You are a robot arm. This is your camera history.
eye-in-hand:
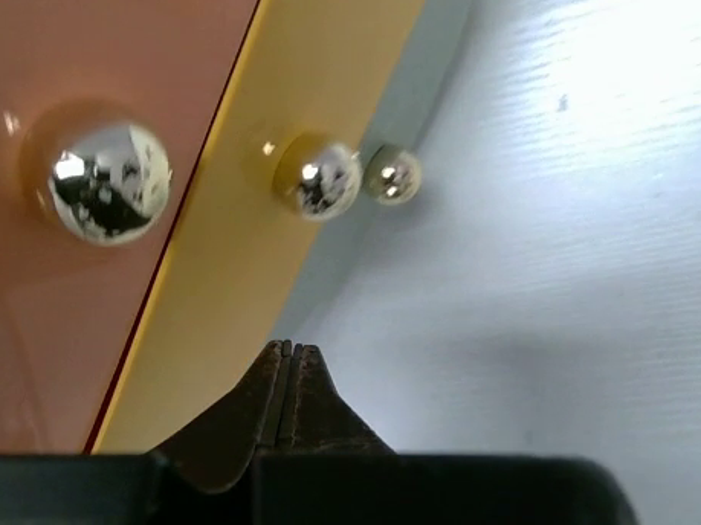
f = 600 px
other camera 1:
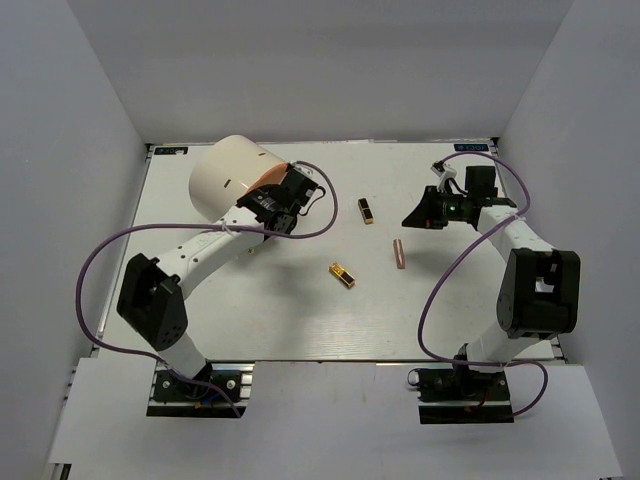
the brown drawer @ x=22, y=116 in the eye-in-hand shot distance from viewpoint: 3.6 in
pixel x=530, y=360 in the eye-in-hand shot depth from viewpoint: 11.0 in
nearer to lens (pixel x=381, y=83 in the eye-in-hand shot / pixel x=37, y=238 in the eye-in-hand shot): pixel x=37, y=238 in the eye-in-hand shot
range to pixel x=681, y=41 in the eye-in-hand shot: 9.6 in
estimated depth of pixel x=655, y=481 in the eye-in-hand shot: 10.5 in
